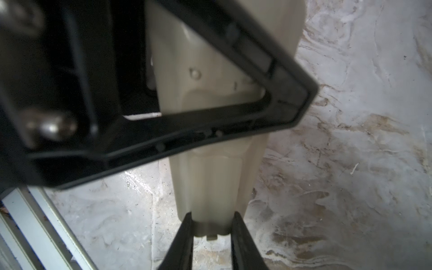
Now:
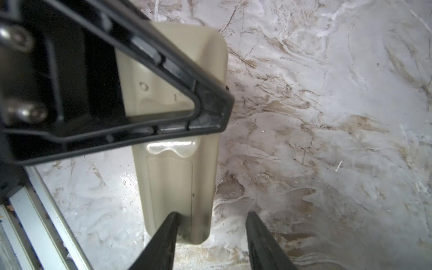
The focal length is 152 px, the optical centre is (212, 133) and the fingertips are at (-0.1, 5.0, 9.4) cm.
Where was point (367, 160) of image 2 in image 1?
[383, 163]
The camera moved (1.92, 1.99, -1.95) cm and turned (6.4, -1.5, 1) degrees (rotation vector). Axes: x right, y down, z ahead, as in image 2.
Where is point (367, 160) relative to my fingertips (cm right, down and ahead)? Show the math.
Same point in image 1: (383, 163)
Lens distortion: small
Corrected for the turn = (383, 163) rotated by (-6.4, 1.5, -1) degrees = (398, 179)
Parallax in x = 398 - 367 = 31 px
Pixels from centre = 398 - 212 = 186 px
Depth = (focal length * move right - pixels from centre * move ahead) / parallax = (152 * 1.92 - 186 * (-1.95)) / 31 = (291.84 - (-362.7)) / 31 = 654.54 / 31 = 21.1 cm
Right of the camera ~ 21.6 cm
Down from the camera ~ 3.6 cm
From the fingertips = (right, down, depth) - fingertips = (21.6, 3.6, 21.1) - (-0.1, 5.0, 9.4) = (21.7, -1.4, 11.7) cm
Is that point where the fingertips would close? no
